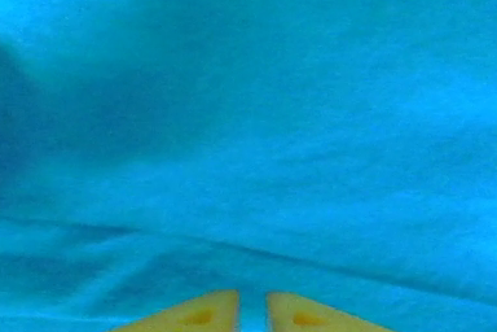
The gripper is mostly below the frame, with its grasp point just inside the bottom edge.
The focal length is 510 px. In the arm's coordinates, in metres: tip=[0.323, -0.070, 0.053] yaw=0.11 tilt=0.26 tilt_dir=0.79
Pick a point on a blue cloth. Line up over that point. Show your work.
Blue cloth: pixel (338, 65)
Where the gripper would land: (221, 219)
Gap right in the image ≈ 0.029 m
Gap up in the image ≈ 0.039 m
Image right, in the arm's axes = (cos(yaw), sin(yaw)) = (cos(0.11), sin(0.11)) = (0.994, 0.110)
Image up, in the arm's axes = (-sin(yaw), cos(yaw)) = (-0.110, 0.994)
Move = gap right * image right + gap up * image up = 0.029 * (0.994, 0.110) + 0.039 * (-0.110, 0.994) = (0.025, 0.042) m
New position = tip + move = (0.323, -0.070) + (0.025, 0.042) = (0.348, -0.028) m
Distance to move = sqrt(0.025^2 + 0.042^2) = 0.049 m
Already lined up (within 0.02 m)? 0.049 >= 0.02, so no
